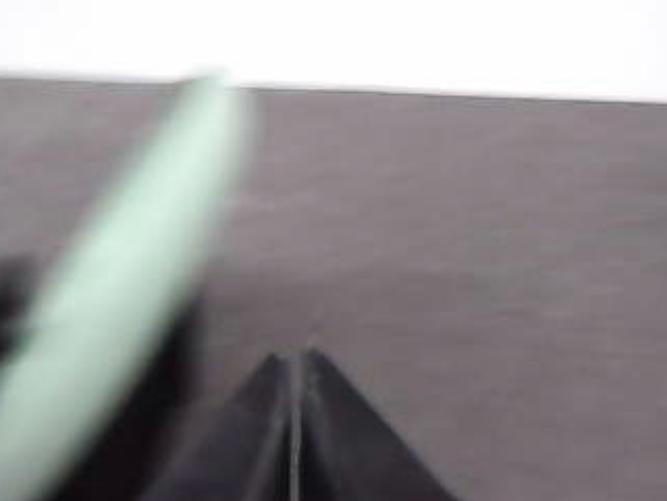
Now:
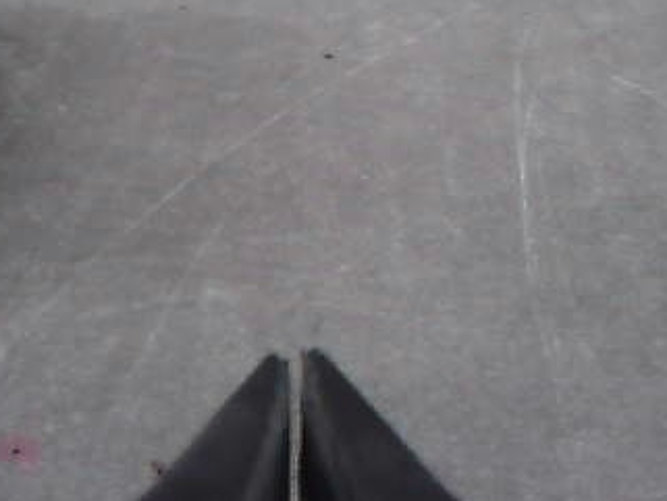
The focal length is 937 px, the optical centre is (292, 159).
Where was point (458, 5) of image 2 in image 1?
[644, 243]
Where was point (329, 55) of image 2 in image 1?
[519, 310]
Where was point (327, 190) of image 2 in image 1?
[521, 470]
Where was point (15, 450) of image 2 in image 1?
out of view
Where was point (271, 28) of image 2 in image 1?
[464, 281]
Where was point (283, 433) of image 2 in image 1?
on the gripper
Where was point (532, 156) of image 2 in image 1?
out of view
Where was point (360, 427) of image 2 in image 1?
on the gripper
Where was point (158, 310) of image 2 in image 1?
out of view
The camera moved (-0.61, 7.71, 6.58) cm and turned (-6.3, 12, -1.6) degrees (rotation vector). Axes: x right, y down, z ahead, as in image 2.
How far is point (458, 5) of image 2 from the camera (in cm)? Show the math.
In image 1: (644, 243)
Lens distortion: small
With the camera's turn undone = (644, 243) rotated by (6.3, -12, 1.6) degrees = (432, 144)
Shift in y = 144 − 5 = 139 px
Pixels from centre = 144 − 159 = -15 px
Depth = (focal length × move down − pixels from centre × move ahead) / shift = (937 × 7.71 − (-15) × 6.58) / 139 = (7224.27 − (-98.7)) / 139 = 7322.97 / 139 = 52.7 cm
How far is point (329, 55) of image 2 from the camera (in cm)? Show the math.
In image 1: (519, 310)
Lens distortion: small
With the camera's turn undone = (519, 310) rotated by (6.3, -12, 1.6) degrees = (314, 206)
Shift in y = 206 − 55 = 151 px
Pixels from centre = 206 − 159 = 47 px
Depth = (focal length × move down − pixels from centre × move ahead) / shift = (937 × 7.71 − 47 × 6.58) / 151 = (7224.27 − 309.26) / 151 = 6915.01 / 151 = 45.8 cm
